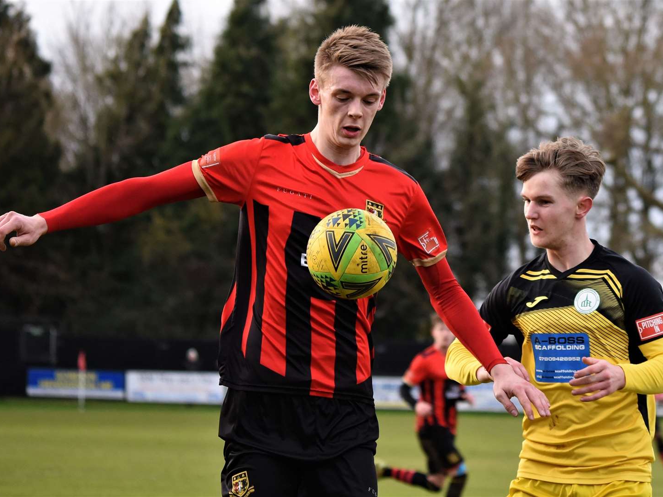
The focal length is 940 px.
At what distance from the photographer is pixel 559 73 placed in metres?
28.5

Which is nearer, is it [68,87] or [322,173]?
[322,173]

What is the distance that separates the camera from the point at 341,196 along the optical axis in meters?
3.85

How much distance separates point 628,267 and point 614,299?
0.18 meters

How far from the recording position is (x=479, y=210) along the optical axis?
32.6 meters

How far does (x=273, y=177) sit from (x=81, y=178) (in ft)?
103

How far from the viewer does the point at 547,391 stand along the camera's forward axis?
4.29m

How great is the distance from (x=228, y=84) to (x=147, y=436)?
65.6 ft

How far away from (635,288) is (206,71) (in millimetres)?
32737

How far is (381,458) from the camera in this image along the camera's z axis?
45.6 feet

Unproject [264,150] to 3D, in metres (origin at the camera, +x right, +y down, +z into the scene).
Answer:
(-0.28, -0.41, 3.88)

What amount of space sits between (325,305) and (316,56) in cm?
104

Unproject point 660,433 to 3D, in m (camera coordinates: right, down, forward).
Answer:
(3.88, 2.18, 11.05)

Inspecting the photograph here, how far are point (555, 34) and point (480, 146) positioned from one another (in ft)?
18.5

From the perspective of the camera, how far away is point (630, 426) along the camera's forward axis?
4149mm

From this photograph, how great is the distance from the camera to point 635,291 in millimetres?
4165

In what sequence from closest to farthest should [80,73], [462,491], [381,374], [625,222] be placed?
[462,491], [381,374], [625,222], [80,73]

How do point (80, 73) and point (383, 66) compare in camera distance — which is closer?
point (383, 66)

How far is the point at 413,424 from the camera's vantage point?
20.6 metres

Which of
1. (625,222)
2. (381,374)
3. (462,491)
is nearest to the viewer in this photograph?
(462,491)

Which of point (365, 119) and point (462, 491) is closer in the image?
point (365, 119)

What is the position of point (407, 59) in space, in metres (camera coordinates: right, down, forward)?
(2.75, -6.87, 34.06)

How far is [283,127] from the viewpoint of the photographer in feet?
107
